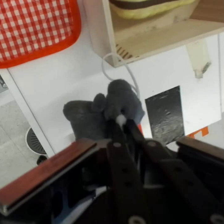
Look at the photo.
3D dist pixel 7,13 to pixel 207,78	0.25 metres
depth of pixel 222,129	1.69 metres
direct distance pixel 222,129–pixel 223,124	0.04 metres
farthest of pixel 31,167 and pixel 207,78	pixel 31,167
